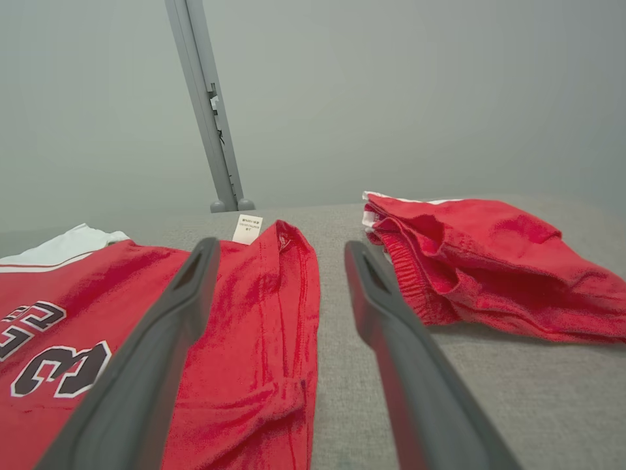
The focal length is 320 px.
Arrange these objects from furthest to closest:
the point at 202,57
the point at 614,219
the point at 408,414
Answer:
the point at 202,57 > the point at 614,219 > the point at 408,414

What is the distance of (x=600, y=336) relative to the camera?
0.216m

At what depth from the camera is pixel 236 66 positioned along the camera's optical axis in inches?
24.04

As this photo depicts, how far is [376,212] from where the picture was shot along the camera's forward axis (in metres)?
0.319

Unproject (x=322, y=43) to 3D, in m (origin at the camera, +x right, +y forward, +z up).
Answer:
(0.017, 0.582, 0.350)

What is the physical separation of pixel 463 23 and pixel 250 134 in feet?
1.432

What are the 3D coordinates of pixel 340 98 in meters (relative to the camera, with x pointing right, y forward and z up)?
(0.052, 0.631, 0.268)

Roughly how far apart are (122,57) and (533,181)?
87.7 cm

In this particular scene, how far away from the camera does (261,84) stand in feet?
2.050

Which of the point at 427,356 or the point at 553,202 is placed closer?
the point at 427,356

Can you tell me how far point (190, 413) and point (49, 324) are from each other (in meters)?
0.171

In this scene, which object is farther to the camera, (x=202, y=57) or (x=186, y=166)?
(x=186, y=166)

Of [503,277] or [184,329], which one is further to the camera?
[503,277]

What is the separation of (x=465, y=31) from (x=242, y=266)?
1.884 feet

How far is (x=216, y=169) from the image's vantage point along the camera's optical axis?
2.394ft

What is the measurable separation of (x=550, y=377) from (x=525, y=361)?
0.047ft

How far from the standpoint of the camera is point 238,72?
61.5 cm

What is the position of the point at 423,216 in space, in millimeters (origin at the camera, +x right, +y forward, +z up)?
(76, 228, 13)

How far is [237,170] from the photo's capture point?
28.64 inches

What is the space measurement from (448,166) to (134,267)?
24.57 inches

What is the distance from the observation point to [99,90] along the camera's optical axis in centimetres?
64.0

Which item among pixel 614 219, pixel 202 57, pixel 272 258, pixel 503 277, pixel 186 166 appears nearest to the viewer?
pixel 503 277

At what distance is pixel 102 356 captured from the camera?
0.220 metres
